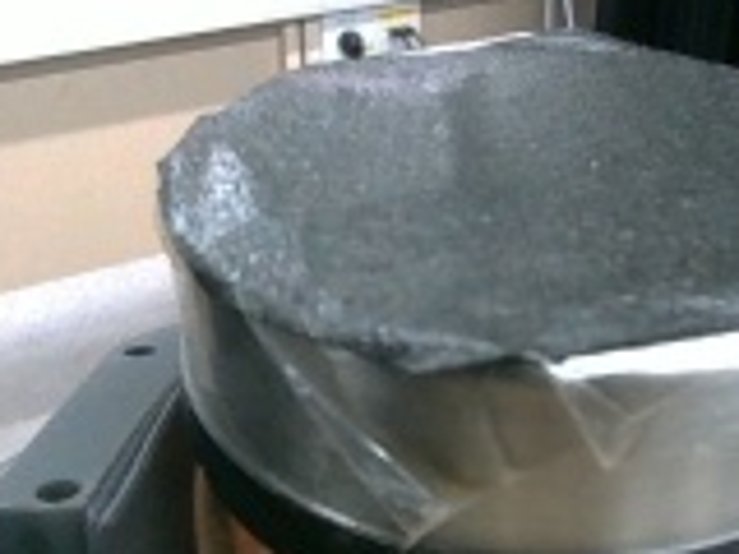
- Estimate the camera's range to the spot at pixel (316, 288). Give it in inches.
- 2.5in
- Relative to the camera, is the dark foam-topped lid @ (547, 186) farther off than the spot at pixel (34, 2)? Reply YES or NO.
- NO
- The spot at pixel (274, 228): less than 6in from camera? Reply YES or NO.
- YES
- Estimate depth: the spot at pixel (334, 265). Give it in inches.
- 2.6in
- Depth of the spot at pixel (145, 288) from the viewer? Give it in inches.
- 86.0in
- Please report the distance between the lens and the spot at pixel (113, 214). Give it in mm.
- 1574mm
